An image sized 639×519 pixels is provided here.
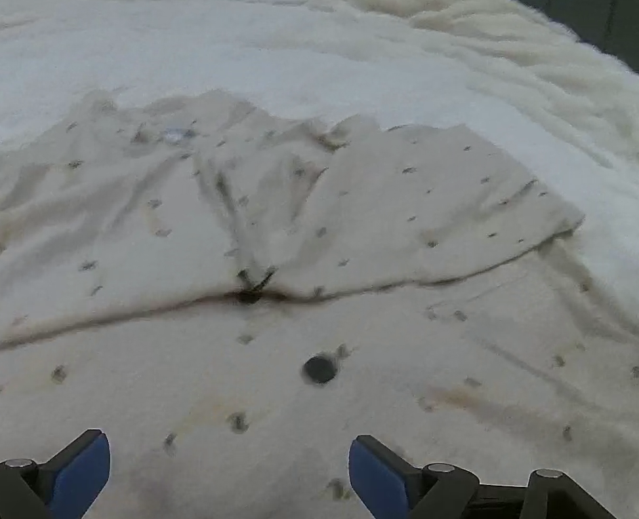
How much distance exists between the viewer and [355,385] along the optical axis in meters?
0.23

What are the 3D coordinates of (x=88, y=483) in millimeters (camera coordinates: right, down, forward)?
(-54, 53, 98)

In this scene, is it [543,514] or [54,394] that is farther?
[54,394]

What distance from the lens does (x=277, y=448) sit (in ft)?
0.62

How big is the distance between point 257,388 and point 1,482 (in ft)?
0.48

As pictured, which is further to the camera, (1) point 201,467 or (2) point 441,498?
(1) point 201,467

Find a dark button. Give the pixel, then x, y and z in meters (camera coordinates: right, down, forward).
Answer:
(318, 368), at (0.000, 0.052, 0.231)

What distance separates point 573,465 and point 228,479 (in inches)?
6.82

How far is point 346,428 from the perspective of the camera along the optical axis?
0.676 feet

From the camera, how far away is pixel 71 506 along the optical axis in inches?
3.44

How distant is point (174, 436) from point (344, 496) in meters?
0.07

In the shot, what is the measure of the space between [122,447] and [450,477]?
0.14 meters

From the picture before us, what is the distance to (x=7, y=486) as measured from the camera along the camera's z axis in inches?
2.78

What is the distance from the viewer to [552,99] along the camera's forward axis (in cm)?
72.6

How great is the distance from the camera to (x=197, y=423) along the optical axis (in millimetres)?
191

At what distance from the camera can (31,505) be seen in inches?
2.62

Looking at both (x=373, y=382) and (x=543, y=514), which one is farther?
(x=373, y=382)

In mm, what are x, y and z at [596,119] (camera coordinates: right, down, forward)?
(460, -237, 691)
